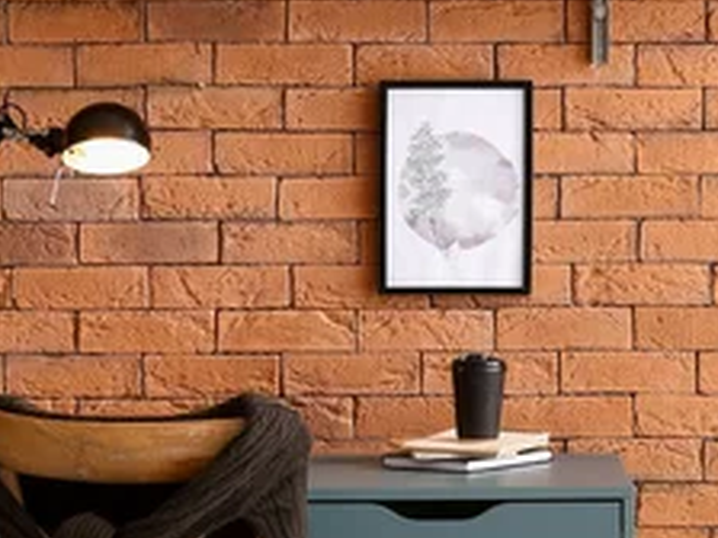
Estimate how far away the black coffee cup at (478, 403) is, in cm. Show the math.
Endpoints: (478, 353), (478, 442)
Physical span ≈ 13.8 cm
Span in the image = 442 - 353 = 89 px
Focal length ≈ 2330 px
Depth = focal length * physical span / span in the image = 2330 * 13.8 / 89 = 361.3 cm
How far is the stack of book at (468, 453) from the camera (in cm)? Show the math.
Endpoints: (386, 453), (552, 455)
Physical span ≈ 25.2 cm
Span in the image = sqrt((552 - 386)^2 + (455 - 453)^2) = 166 px
Depth = focal length * physical span / span in the image = 2330 * 25.2 / 166 = 353.7 cm
